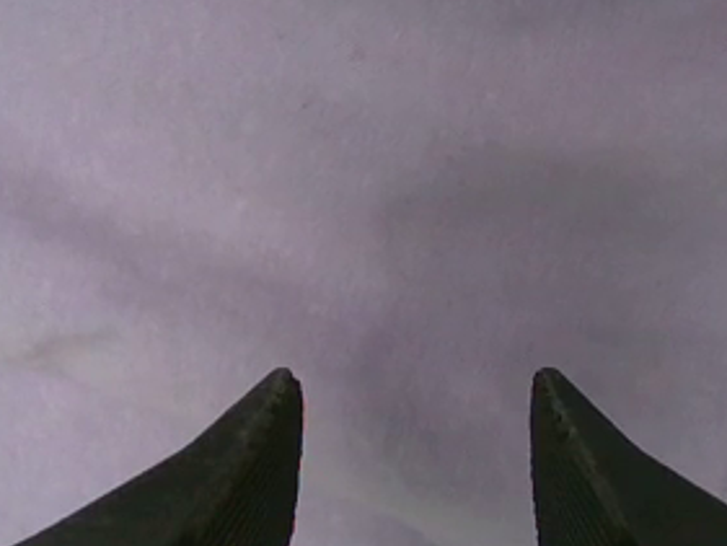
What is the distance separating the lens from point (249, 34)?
0.588ft

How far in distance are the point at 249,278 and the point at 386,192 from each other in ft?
0.11

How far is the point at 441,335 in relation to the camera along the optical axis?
189 mm

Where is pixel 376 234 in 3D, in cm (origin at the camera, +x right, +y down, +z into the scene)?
(0.3, -0.7, 18.6)

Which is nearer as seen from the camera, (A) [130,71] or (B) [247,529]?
(B) [247,529]

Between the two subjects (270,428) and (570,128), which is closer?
(270,428)

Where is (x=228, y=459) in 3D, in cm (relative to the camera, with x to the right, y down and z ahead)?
(-1.4, 1.9, 10.7)

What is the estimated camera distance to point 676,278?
0.17m

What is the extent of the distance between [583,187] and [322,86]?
49 millimetres

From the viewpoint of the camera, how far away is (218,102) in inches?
7.30

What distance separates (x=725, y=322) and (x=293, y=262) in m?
0.08

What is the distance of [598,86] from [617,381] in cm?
5.3

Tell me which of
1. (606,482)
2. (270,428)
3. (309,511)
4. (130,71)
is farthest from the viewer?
(309,511)

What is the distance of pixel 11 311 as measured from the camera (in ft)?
0.71

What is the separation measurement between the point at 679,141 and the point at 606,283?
0.03 meters

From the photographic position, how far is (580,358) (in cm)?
18.2

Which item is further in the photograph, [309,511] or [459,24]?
[309,511]

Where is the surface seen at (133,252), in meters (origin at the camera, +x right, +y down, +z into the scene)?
(-0.045, -0.004, 0.202)

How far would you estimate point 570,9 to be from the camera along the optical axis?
16.2cm

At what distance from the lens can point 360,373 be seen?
19.7 cm

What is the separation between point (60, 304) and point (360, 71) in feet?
0.27

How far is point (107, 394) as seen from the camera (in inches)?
8.50

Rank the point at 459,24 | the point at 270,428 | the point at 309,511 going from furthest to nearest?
the point at 309,511
the point at 459,24
the point at 270,428
